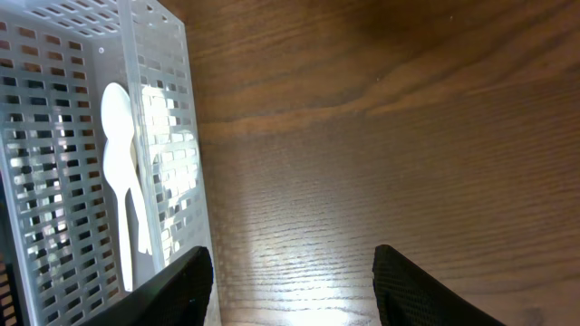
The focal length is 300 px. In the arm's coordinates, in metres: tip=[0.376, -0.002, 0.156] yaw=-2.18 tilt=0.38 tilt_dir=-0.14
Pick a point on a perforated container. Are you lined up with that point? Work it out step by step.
Perforated container: at (79, 44)
Spot straight below the gripper: (322, 185)
Gap right in the picture ≈ -0.239 m
Gap up in the picture ≈ 0.131 m
Picture right, in the arm's axes = (cos(yaw), sin(yaw)) = (cos(-2.18), sin(-2.18)) = (-0.572, -0.820)
Picture up, in the arm's axes = (-sin(yaw), cos(yaw)) = (0.820, -0.572)
Move = gap right * picture right + gap up * picture up = -0.239 * (-0.572, -0.820) + 0.131 * (0.820, -0.572) = (0.244, 0.121) m
New position = tip + move = (0.376, -0.002) + (0.244, 0.121) = (0.620, 0.119) m
Length of the move = sqrt(0.244^2 + 0.121^2) = 0.272 m
Lined up (within 0.02 m)? 0.272 >= 0.02, so no
